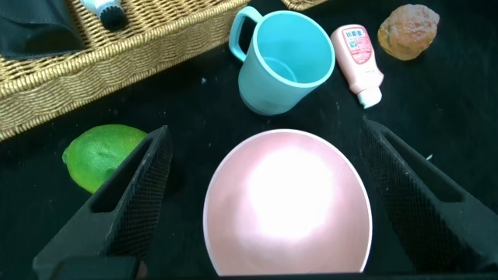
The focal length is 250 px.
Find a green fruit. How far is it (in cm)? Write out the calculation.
Position in the image: (101, 155)
Edges: (73, 179), (121, 124)
Span in the image = sqrt((121 - 73)**2 + (179 - 124)**2) = 73 px
True span ~ 5.7 cm
Distance = focal length * true span / span in the image = 250 * 5.7 / 73 = 19.5 cm
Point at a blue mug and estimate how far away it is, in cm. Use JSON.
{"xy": [284, 62], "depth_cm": 29.8}
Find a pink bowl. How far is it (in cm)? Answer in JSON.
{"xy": [288, 206], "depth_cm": 27.3}
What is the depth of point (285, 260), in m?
0.253
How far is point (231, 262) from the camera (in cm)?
21.7
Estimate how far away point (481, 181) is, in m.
0.358
